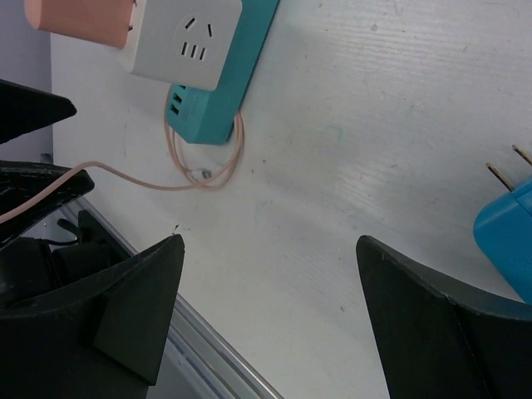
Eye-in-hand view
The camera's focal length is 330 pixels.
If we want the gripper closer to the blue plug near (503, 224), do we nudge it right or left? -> right
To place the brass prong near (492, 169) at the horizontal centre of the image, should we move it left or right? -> left
